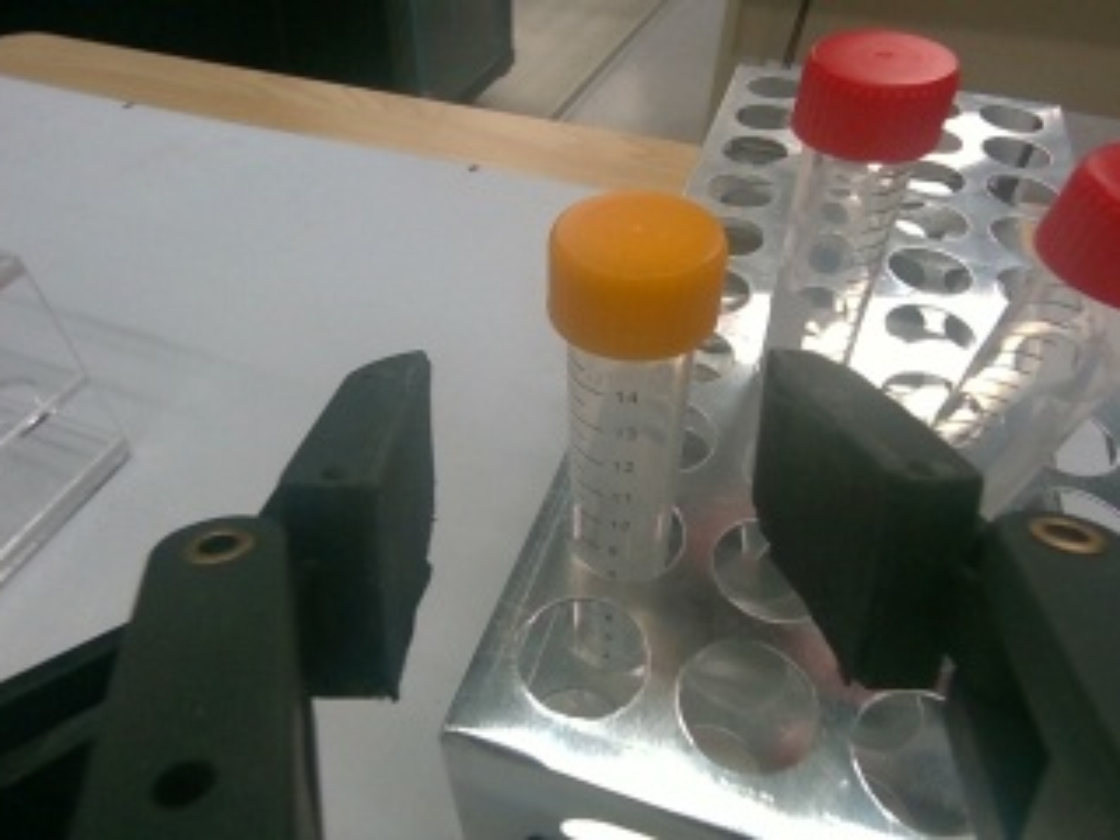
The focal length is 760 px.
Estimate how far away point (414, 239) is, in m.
0.315
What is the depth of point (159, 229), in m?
0.319
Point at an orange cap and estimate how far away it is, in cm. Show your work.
Position in the image: (638, 243)
Edge pixels: (551, 276), (722, 276)
Apparent span = 722 − 551 = 171 px
True span ≈ 1.9 cm
Depth = focal length × true span ÷ apparent span = 760 × 1.9 ÷ 171 = 8.4 cm
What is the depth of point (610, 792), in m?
0.098
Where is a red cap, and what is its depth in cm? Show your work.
Position in the image: (880, 78)
Edge pixels: (799, 96), (953, 96)
Apparent span = 953 − 799 = 154 px
True span ≈ 2.0 cm
Depth = focal length × true span ÷ apparent span = 760 × 2.0 ÷ 154 = 9.9 cm
